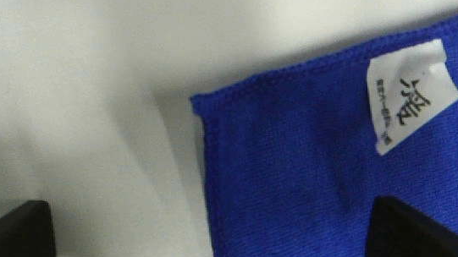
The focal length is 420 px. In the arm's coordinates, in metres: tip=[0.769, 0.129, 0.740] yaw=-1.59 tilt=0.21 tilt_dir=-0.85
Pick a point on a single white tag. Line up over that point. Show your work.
Single white tag: at (408, 96)
Where the gripper would land: (203, 212)
Offset right in the picture ≈ 0.057 m
Offset up in the picture ≈ 0.038 m
Picture right, in the arm's axes = (cos(yaw), sin(yaw)) = (cos(-1.59), sin(-1.59)) = (-0.019, -1.000)
Picture up, in the arm's axes = (-sin(yaw), cos(yaw)) = (1.000, -0.019)
Move = offset right × picture right + offset up × picture up = 0.057 × (-0.019, -1.000) + 0.038 × (1.000, -0.019) = (0.037, -0.058) m
Target = tip + move = (0.769, 0.129) + (0.037, -0.058) = (0.806, 0.071) m
Length of the move = √(0.037² + (-0.058)²) = 0.069 m
Lined up before moving (within 0.02 m)? 0.069 ≥ 0.02, so no
